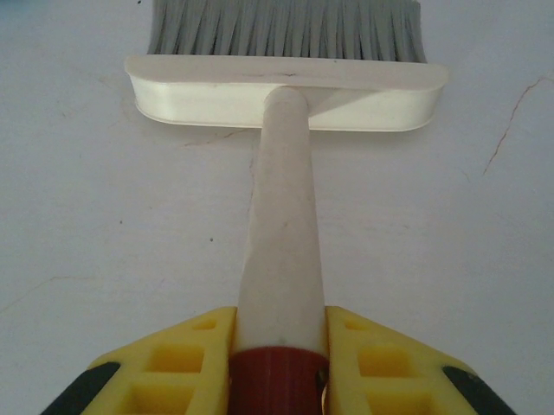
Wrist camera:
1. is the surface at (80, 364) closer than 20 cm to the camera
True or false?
True.
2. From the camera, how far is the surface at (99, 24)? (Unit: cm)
Roughly 19.6 cm.
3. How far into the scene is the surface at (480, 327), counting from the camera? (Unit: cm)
Roughly 15.8 cm.
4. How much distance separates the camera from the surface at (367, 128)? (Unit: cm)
Roughly 16.8 cm.
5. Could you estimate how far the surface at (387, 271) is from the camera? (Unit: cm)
Roughly 16.3 cm.
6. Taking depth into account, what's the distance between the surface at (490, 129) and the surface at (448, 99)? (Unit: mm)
Roughly 27 mm.
